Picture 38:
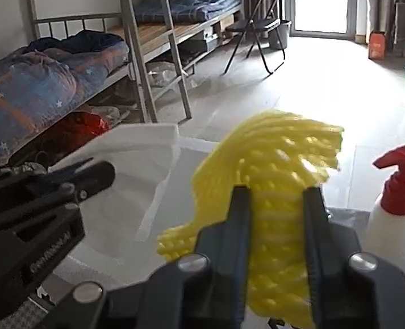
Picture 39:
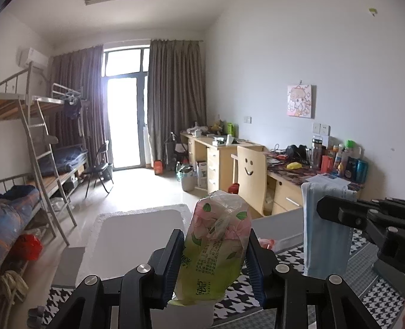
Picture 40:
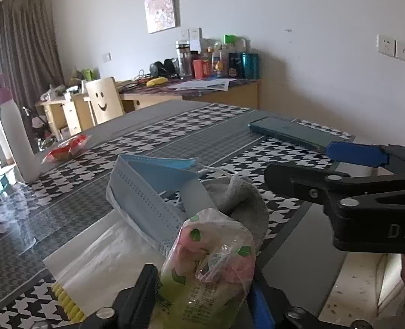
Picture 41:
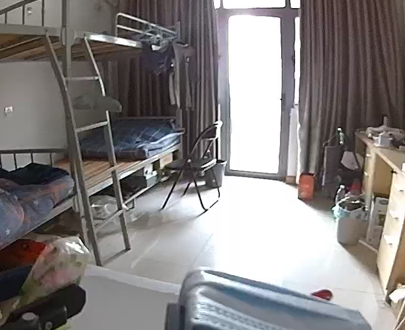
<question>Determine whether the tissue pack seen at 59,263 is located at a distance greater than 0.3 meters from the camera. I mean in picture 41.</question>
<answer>no</answer>
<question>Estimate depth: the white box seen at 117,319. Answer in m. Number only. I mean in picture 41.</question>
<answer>0.32</answer>
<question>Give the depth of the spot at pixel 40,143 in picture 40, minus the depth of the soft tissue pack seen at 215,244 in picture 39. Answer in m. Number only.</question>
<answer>2.23</answer>
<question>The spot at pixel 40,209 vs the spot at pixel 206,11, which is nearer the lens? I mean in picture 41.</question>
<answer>spot at pixel 40,209</answer>
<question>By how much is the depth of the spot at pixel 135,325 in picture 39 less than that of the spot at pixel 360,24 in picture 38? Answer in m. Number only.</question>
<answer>3.13</answer>
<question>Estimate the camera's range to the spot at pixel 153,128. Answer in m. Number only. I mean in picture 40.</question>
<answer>0.46</answer>
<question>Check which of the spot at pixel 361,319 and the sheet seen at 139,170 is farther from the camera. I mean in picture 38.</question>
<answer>sheet seen at 139,170</answer>
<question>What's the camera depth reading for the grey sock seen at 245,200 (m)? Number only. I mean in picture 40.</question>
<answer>0.15</answer>
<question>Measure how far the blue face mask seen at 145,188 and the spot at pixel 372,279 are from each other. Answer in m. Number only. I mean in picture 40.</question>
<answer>1.14</answer>
